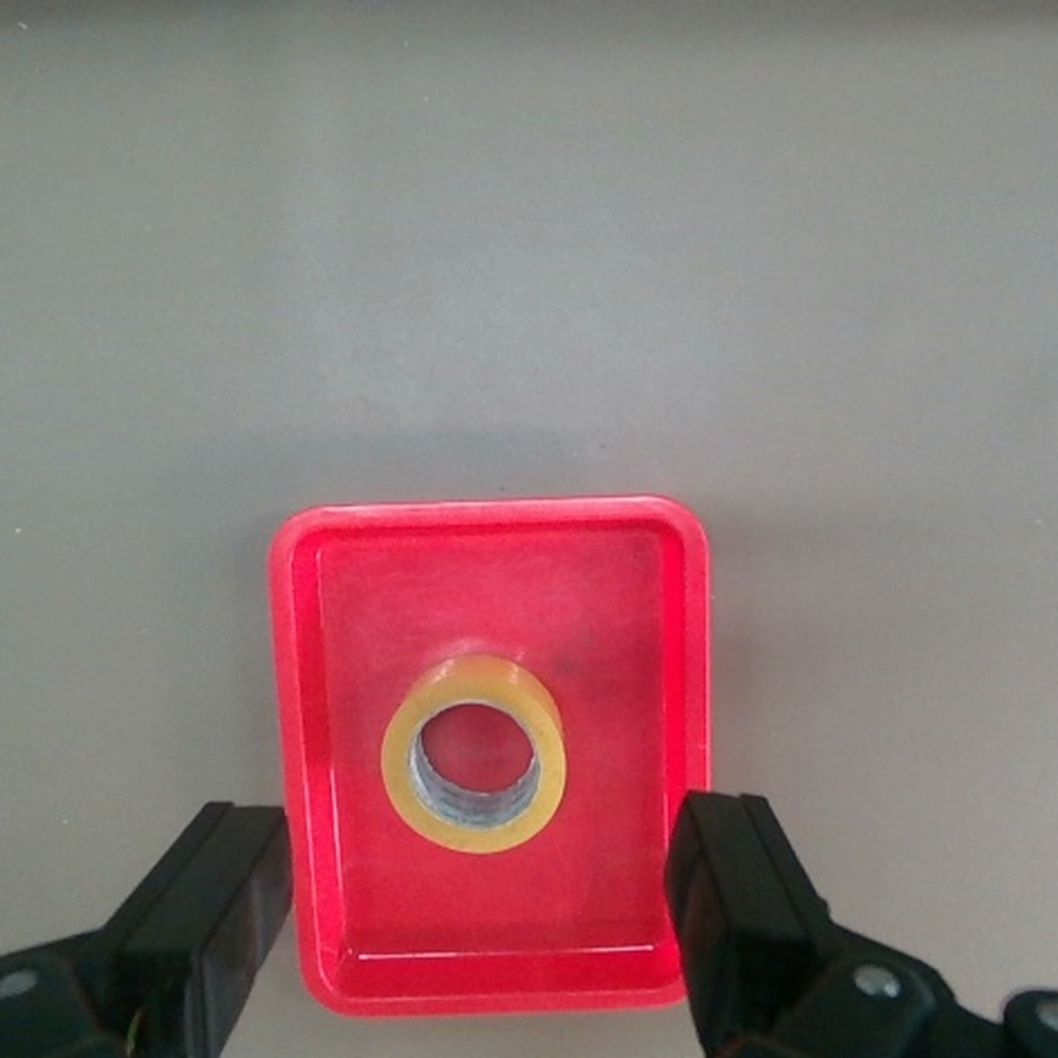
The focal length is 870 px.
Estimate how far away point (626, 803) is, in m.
0.568
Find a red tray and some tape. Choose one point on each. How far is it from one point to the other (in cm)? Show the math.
Red tray: at (494, 514), depth: about 52.4 cm
Tape: at (397, 763), depth: about 52.0 cm
Offset across the image: about 16.0 cm
Depth offset = 52.4 - 52.0 = 0.4 cm
Straight-line distance = sqrt(offset across the image^2 + depth offset^2) = sqrt(16.0^2 + 0.4^2) = 16.0 cm
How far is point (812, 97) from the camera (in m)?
0.513
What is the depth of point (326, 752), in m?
0.559
